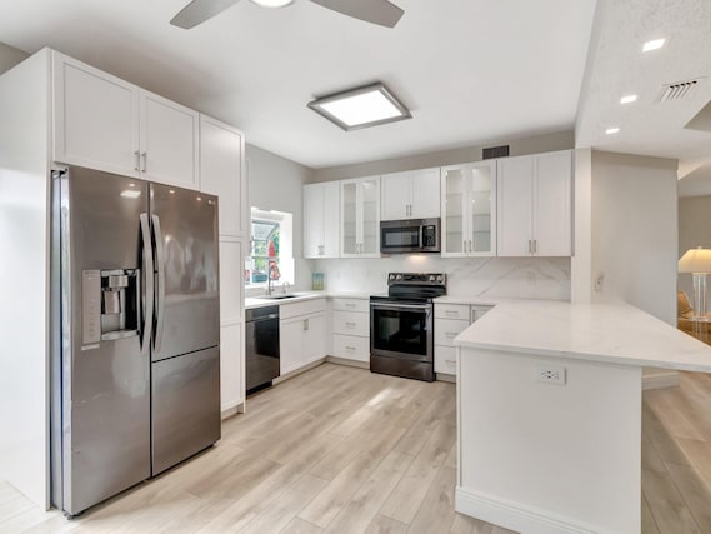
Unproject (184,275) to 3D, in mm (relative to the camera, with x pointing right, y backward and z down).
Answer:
(-1061, -2231, 54)

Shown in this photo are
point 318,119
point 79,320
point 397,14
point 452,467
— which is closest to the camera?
point 397,14

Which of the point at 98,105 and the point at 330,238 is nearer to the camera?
the point at 98,105

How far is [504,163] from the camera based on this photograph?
12.3 feet

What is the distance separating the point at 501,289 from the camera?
411cm

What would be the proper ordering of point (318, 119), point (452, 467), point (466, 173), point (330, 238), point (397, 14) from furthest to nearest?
point (330, 238) > point (466, 173) > point (318, 119) > point (452, 467) > point (397, 14)

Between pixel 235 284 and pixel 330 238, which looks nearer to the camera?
pixel 235 284

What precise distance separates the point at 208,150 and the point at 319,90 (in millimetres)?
953

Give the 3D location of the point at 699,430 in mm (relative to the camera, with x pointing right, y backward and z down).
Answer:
(2543, -2731, 1212)

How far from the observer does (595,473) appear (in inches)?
63.1

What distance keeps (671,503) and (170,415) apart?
2.78m

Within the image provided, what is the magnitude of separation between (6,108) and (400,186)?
3357 mm

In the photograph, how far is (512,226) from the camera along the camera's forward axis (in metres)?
3.75

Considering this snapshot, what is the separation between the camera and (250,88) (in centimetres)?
270

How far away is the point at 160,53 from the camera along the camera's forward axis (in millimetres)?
2237

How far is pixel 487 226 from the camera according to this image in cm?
391

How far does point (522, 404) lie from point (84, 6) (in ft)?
9.69

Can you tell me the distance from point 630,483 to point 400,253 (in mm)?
2942

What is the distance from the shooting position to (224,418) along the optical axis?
2.91m

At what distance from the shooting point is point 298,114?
10.5 feet

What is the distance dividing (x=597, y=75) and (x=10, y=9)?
123 inches

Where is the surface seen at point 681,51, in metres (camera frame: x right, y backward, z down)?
(1.56, -1.77, -1.03)
